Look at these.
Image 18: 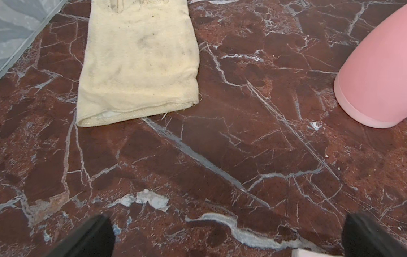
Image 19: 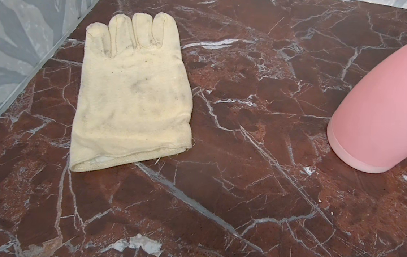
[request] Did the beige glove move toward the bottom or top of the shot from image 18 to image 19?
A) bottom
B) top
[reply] A)
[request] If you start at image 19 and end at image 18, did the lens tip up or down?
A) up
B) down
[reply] B)
